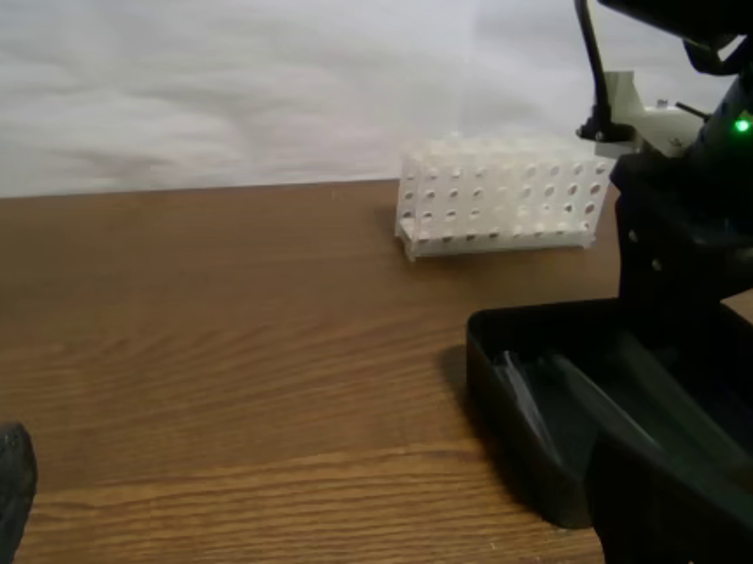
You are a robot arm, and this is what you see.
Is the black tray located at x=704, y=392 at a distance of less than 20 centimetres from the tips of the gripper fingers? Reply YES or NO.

NO.

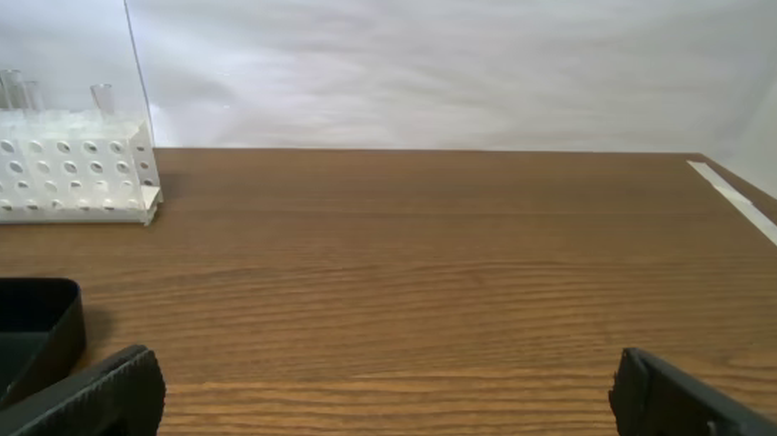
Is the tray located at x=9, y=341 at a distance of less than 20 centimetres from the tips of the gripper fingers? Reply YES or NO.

NO.

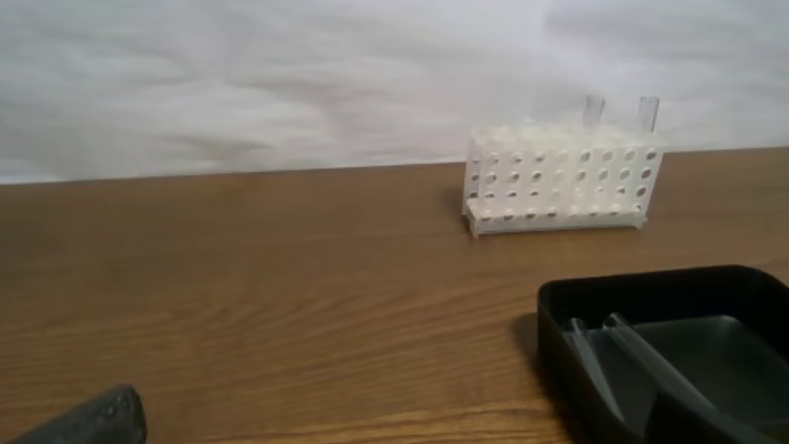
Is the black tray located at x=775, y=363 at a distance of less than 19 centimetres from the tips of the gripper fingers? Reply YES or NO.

NO.

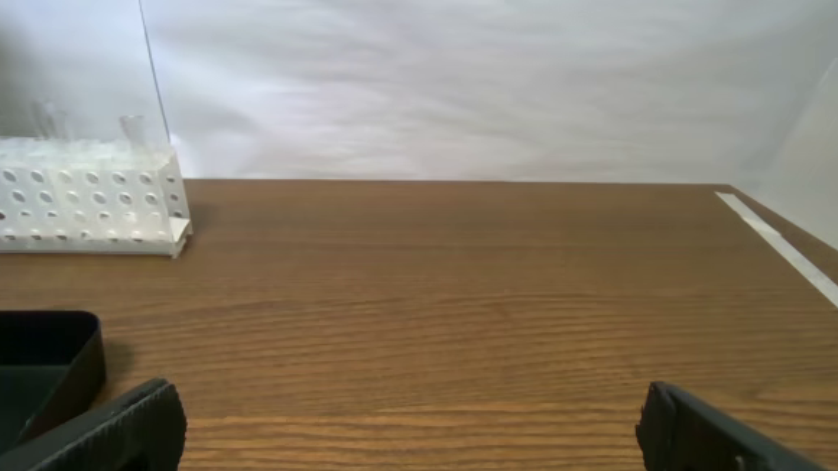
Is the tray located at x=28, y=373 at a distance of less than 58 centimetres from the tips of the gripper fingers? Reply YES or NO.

YES.

